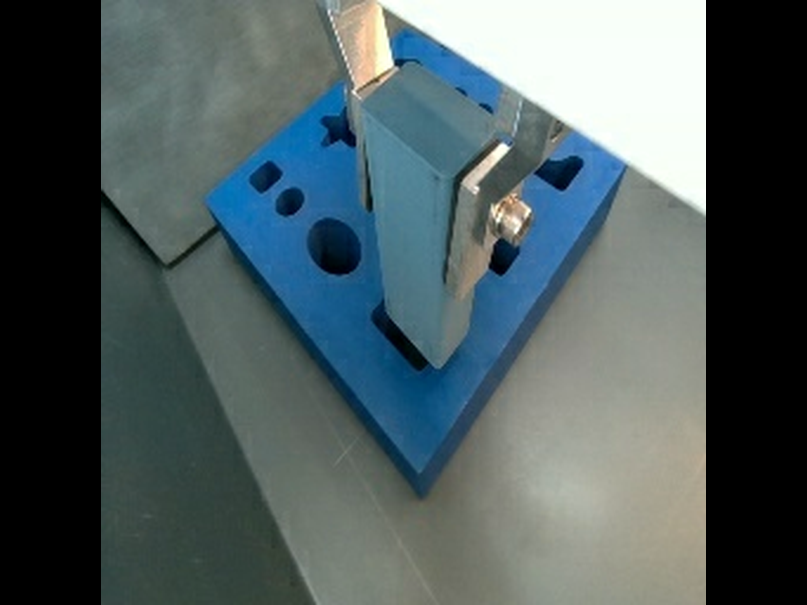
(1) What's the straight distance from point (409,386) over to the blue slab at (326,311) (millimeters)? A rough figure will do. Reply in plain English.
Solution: roughly 64 millimeters
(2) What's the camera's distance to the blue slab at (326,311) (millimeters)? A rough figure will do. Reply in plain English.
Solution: Estimated at 228 millimeters.
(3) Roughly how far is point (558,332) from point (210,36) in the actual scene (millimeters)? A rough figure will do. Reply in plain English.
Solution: approx 338 millimeters
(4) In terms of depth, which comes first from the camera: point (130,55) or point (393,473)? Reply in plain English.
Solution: Pretty sure it's point (393,473).
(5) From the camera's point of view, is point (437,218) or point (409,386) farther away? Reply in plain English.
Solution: Point (409,386) is farther.
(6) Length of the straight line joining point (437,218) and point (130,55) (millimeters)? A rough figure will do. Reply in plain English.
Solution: It's about 311 millimeters.
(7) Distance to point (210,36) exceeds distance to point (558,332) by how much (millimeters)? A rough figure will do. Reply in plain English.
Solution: Looks like 56 millimeters.
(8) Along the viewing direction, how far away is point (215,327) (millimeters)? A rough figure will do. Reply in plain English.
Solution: Looks like 290 millimeters.
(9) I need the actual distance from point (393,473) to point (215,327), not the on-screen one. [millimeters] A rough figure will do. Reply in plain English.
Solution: 166 millimeters or so.
